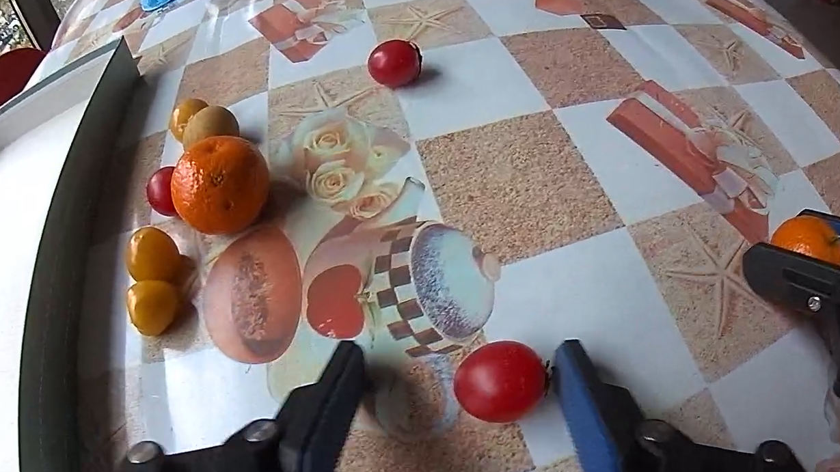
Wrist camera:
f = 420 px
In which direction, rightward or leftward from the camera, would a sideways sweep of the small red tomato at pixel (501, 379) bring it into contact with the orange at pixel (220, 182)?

leftward

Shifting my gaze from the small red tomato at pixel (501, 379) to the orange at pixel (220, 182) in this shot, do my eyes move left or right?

left

